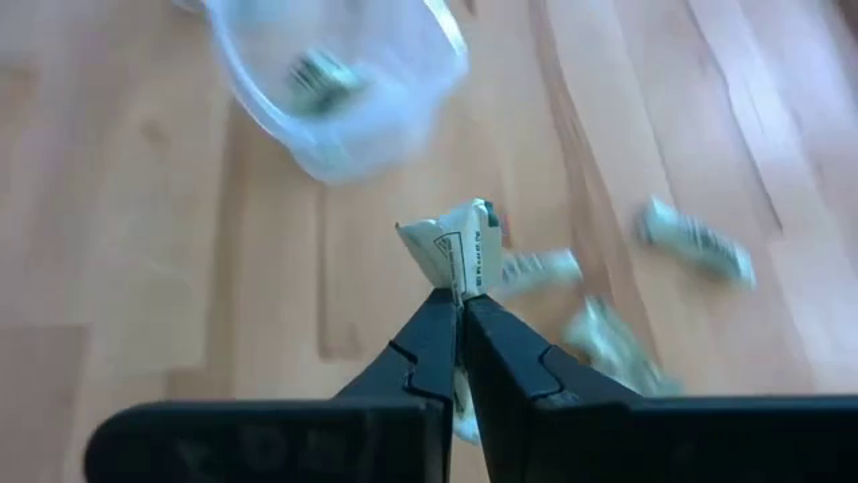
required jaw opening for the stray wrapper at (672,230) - 1.7 centimetres
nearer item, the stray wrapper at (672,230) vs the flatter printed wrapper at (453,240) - the flatter printed wrapper
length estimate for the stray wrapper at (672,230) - 5.7 centimetres
